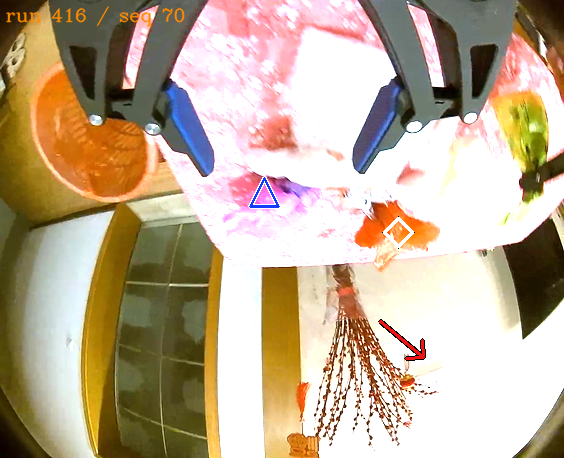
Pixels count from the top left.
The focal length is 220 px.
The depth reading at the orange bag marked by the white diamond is 295mm.
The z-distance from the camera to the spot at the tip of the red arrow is 708mm.
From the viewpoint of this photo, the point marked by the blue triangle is 251mm away.
